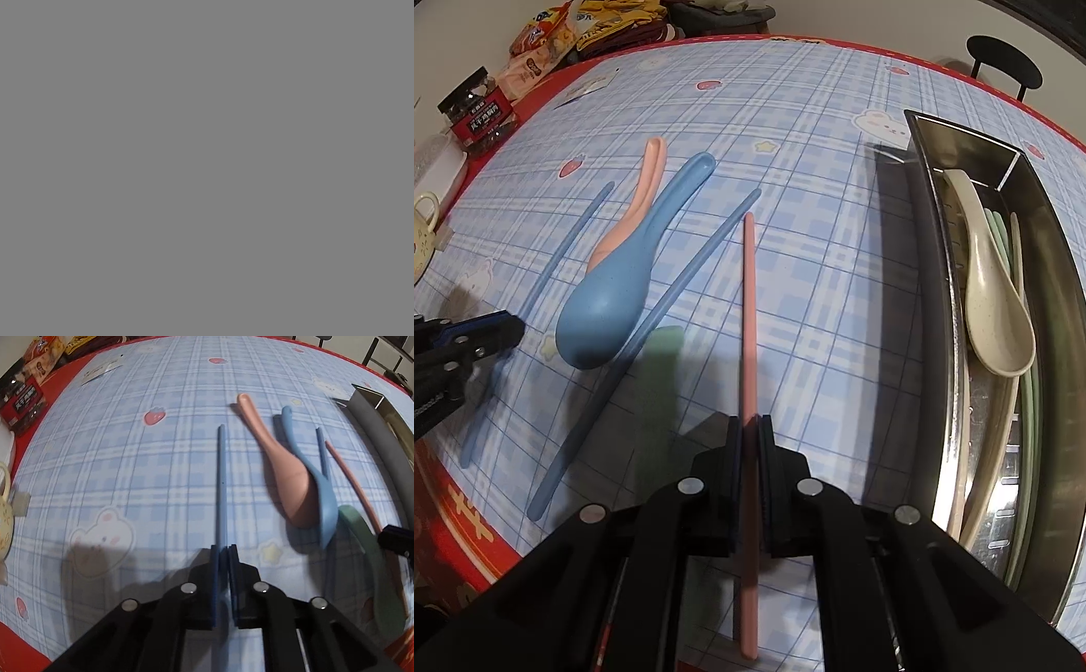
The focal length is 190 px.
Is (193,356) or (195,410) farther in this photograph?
(193,356)

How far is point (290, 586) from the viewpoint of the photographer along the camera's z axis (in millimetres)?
118

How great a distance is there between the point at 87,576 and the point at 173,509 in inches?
3.73

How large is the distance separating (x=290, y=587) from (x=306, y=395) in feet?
0.792

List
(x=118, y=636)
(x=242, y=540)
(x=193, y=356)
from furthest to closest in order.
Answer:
(x=193, y=356) > (x=242, y=540) > (x=118, y=636)

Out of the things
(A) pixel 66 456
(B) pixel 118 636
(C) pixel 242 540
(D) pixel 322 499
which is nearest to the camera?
(B) pixel 118 636

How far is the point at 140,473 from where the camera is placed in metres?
0.158

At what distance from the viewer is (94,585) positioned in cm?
12.1

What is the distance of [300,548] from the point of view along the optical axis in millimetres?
128

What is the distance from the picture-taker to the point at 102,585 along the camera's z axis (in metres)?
0.122

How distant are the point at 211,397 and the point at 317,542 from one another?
18.9 cm

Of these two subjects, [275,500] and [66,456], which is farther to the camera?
[66,456]

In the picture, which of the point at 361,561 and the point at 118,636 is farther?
the point at 361,561

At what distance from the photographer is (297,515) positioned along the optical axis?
0.128 metres

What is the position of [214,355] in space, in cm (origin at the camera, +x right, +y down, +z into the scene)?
(0.7, -25.9, 25.1)

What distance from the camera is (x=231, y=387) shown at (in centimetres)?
20.5

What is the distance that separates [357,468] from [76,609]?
0.309 meters

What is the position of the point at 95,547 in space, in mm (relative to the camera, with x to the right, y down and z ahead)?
(-93, 35, 134)

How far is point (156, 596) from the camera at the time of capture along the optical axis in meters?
0.119

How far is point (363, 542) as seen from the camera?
109mm

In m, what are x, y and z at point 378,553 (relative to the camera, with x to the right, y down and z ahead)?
(0.137, 0.040, 0.101)

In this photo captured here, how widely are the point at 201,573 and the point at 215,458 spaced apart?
0.105m

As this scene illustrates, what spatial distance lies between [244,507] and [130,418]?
161 millimetres
